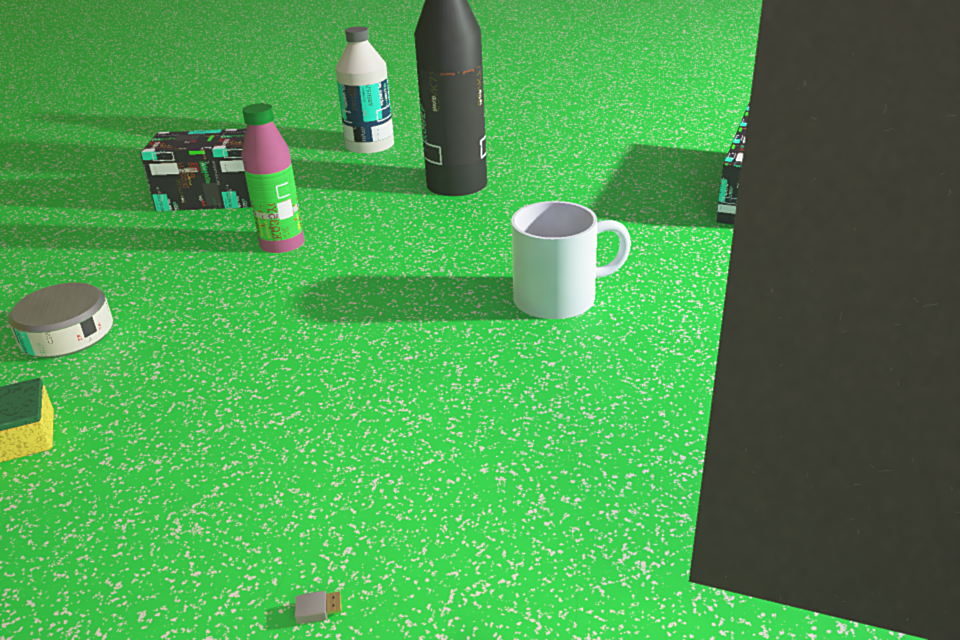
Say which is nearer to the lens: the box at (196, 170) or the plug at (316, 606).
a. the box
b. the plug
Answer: b. the plug
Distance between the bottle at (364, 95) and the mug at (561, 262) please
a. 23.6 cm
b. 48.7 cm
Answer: b. 48.7 cm
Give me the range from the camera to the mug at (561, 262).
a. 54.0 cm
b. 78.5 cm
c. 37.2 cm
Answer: b. 78.5 cm
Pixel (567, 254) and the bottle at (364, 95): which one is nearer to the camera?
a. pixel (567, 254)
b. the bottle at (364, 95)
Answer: a. pixel (567, 254)
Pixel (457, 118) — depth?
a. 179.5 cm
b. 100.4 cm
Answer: b. 100.4 cm
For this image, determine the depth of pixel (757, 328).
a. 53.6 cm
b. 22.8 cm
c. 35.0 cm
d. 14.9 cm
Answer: c. 35.0 cm
